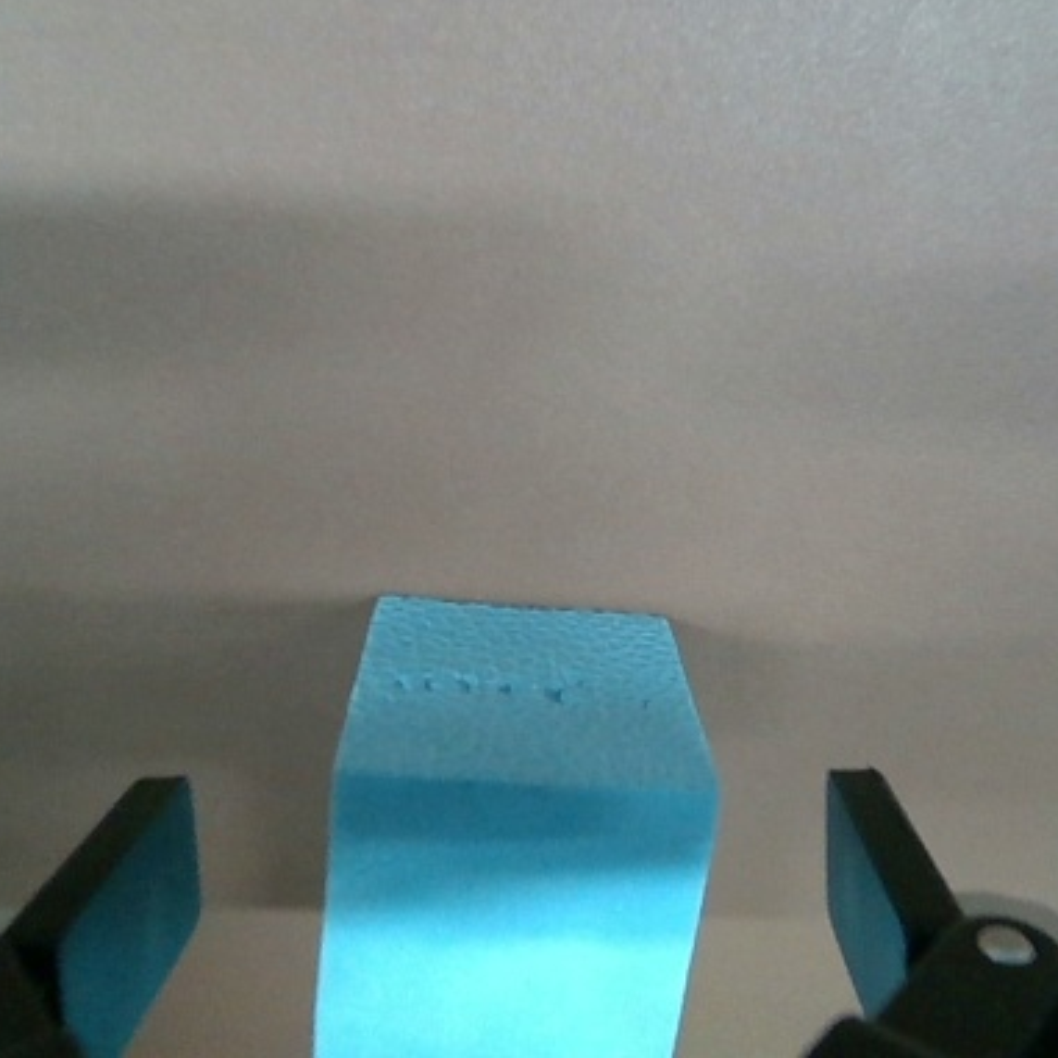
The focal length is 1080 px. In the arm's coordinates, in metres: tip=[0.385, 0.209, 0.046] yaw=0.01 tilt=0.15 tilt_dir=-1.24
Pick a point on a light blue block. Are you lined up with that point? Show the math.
Light blue block: pixel (526, 806)
Going straight down, the gripper lands at: (513, 786)
Offset right in the image ≈ 0.001 m
Offset up in the image ≈ 0.001 m
Image right, in the arm's axes = (cos(yaw), sin(yaw)) = (cos(0.01), sin(0.01)) = (1.000, 0.010)
Image up, in the arm's axes = (-sin(yaw), cos(yaw)) = (-0.010, 1.000)
Move = offset right × image right + offset up × image up = 0.001 × (1.000, 0.010) + 0.001 × (-0.010, 1.000) = (0.001, 0.001) m
Goal = tip + move = (0.385, 0.209) + (0.001, 0.001) = (0.386, 0.210) m
Length of the move = √(0.001² + 0.001²) = 0.001 m
Lined up (within 0.02 m)? 0.001 < 0.02, so yes
